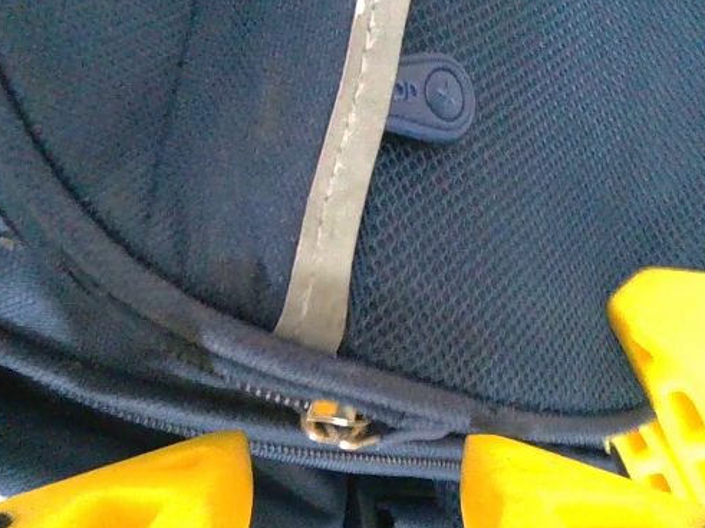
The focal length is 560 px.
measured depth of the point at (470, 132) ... 10.6cm
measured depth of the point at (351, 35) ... 9.2cm
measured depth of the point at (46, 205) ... 7.5cm
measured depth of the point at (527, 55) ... 11.5cm
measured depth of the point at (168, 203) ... 8.4cm
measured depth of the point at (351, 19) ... 9.2cm
